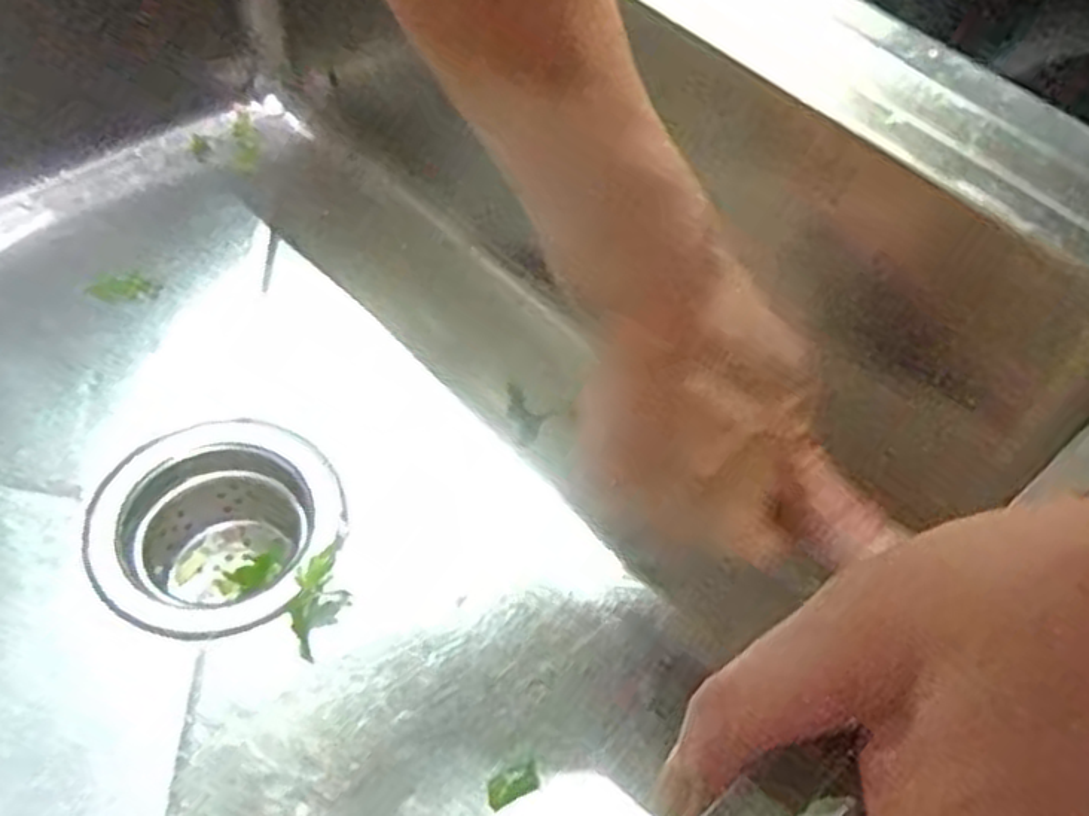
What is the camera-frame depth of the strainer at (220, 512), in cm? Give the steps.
Opposite edges: (81, 534), (347, 532)
Physical span across the line of sight ≈ 12.7 cm
Apparent span = sqrt((347 - 81)^2 + (534 - 532)^2) = 266 px
Focal length ≈ 1010 px
Depth = focal length * physical span / apparent span = 1010 * 12.7 / 266 = 48.2 cm
